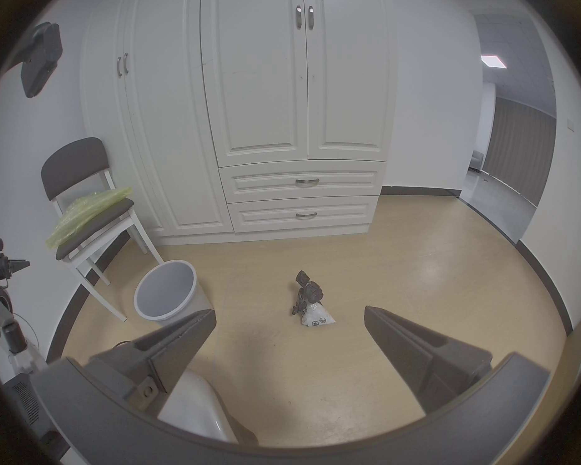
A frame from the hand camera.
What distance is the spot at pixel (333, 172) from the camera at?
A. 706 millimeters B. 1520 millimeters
A
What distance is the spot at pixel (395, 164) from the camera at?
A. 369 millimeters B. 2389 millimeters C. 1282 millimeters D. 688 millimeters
C
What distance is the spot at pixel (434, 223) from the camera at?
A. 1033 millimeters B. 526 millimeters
A
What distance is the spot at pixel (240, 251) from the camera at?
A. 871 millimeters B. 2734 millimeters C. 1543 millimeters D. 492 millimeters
A
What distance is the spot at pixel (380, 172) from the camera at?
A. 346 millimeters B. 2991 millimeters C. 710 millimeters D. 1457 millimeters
C
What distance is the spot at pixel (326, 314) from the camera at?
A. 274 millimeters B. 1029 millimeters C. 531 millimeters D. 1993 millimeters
C
